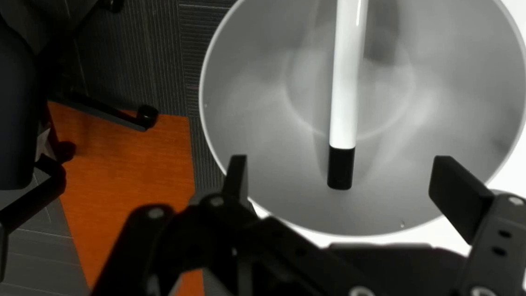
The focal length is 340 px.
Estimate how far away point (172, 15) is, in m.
0.958
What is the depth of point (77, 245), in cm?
148.9
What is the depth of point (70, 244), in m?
1.492
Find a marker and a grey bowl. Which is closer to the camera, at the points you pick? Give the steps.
Marker: pixel (347, 69), depth ≈ 20.8 cm
Grey bowl: pixel (258, 110), depth ≈ 22.9 cm
Compare the depths: 20.8 < 22.9
Answer: marker
